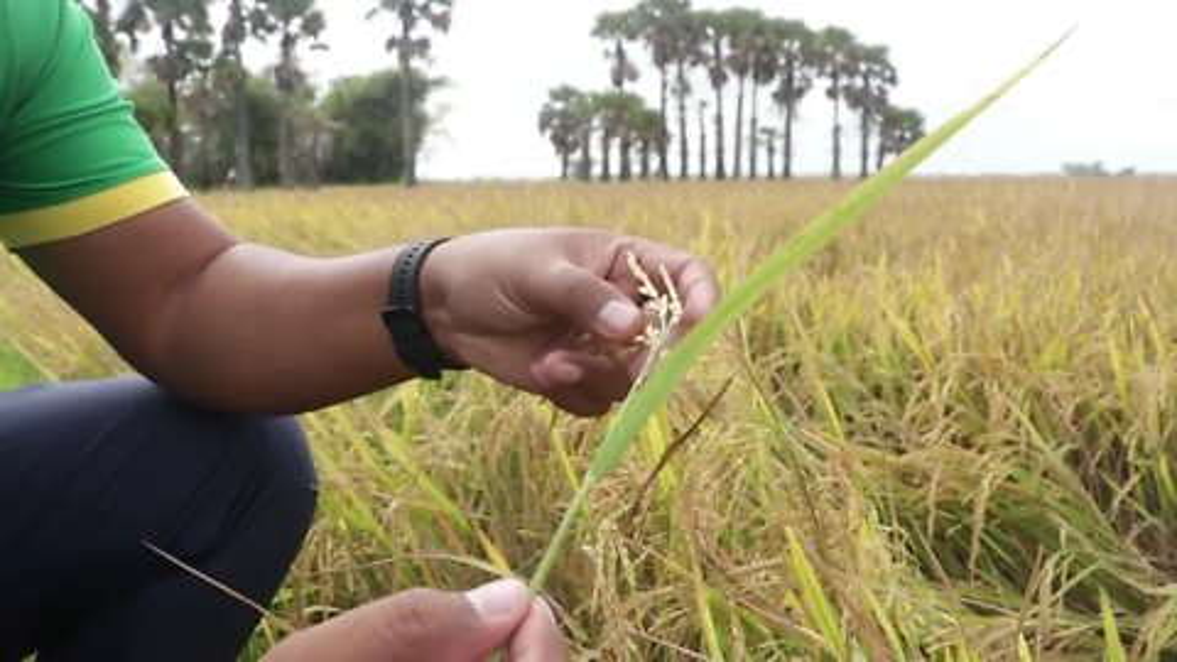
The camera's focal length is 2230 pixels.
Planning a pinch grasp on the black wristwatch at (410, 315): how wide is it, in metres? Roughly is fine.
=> I'd put it at 0.02 metres.
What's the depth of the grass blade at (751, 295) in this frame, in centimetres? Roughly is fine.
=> That's 81 centimetres.
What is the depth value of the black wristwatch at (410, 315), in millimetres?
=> Its depth is about 1205 millimetres.
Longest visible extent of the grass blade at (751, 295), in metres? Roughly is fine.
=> Estimated 0.28 metres.
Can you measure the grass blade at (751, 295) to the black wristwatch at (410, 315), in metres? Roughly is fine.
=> I'd say 0.43 metres.
